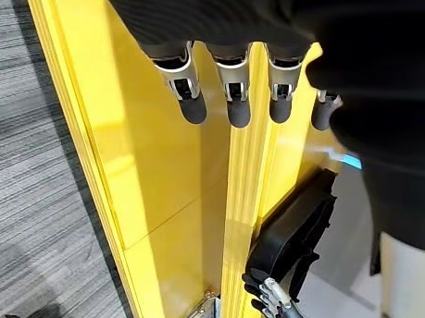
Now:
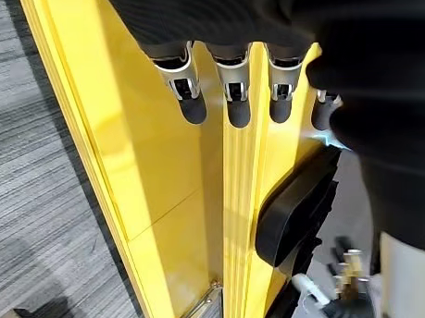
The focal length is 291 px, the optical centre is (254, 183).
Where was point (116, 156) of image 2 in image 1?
[117, 165]
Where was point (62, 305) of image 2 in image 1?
[54, 312]
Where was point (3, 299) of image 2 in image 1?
out of view
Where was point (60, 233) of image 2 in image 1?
[56, 239]
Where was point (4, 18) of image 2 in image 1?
[12, 26]
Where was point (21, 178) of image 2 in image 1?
[20, 184]
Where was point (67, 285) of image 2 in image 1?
[60, 292]
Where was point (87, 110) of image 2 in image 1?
[91, 119]
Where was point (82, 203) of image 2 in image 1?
[80, 210]
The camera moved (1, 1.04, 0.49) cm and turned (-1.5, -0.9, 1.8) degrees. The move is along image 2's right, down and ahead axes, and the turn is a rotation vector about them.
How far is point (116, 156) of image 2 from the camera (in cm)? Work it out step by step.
Match in image 1: (117, 165)
Lens distortion: small
Without the rotation = (117, 165) rotated by (1.5, 0.9, -1.8) degrees = (122, 162)
Parallax in x = 122 - 116 = 6 px, too small to triangulate
Depth: about 57.8 cm
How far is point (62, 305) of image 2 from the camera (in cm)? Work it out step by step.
Match in image 1: (54, 312)
Lens distortion: small
Without the rotation = (54, 312) rotated by (1.5, 0.9, -1.8) degrees = (67, 308)
Parallax in x = 67 - 62 = 5 px, too small to triangulate
Depth: about 85.3 cm
